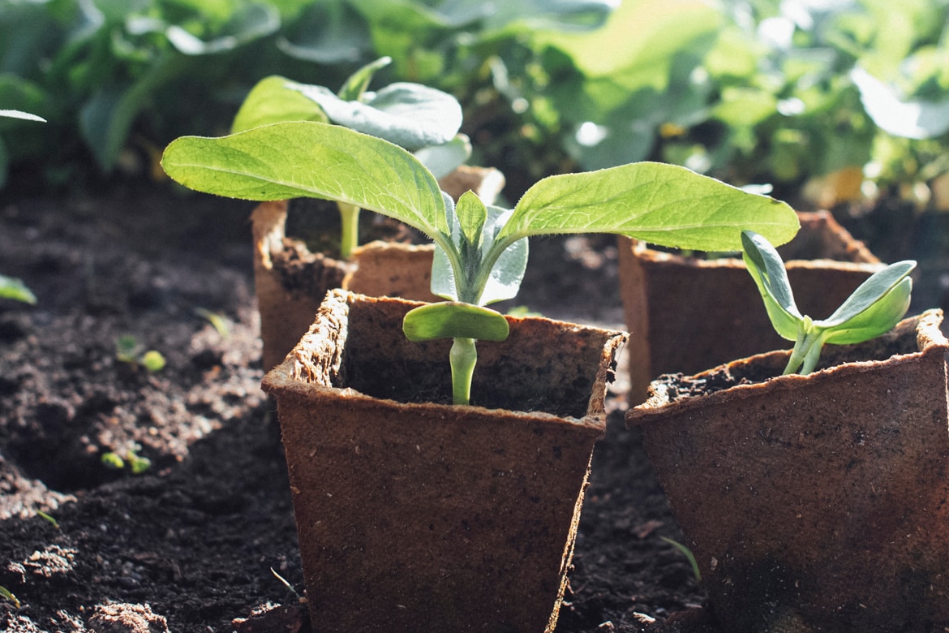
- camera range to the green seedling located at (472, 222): 35.2 cm.
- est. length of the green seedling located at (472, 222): 12.0 cm.
